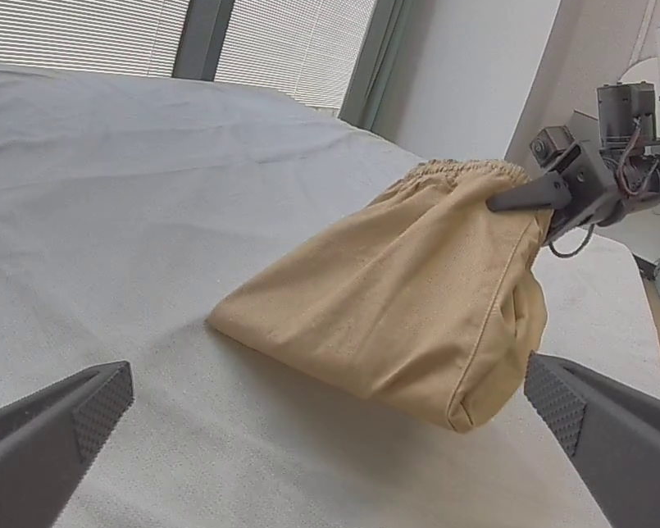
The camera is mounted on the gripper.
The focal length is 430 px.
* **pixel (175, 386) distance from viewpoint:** 310 mm
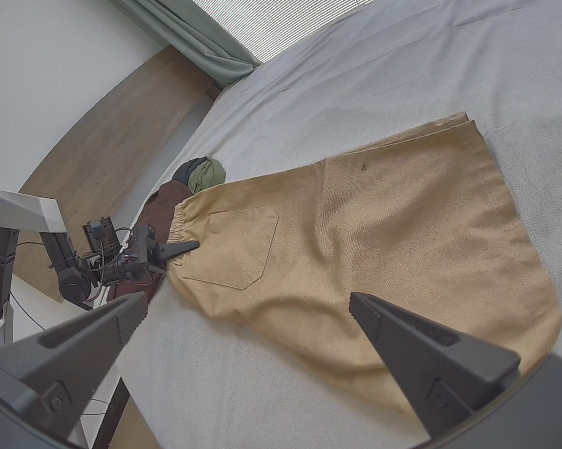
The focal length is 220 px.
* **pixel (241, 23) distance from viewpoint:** 890 mm
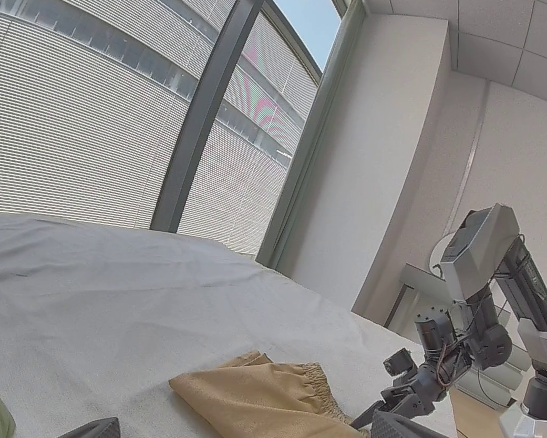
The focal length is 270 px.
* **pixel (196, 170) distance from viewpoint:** 1544 mm
